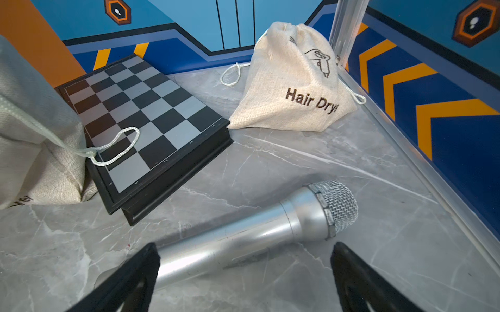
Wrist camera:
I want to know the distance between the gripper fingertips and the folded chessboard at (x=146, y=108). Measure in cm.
~25.2 cm.
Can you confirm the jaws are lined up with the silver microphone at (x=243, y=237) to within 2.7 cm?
No.
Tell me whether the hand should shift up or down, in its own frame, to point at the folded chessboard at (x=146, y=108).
Up.
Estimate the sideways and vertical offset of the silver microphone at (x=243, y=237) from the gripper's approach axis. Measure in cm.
Left 0.1 cm; down 4.0 cm.
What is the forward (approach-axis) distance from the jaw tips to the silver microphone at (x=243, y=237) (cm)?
~4.1 cm.
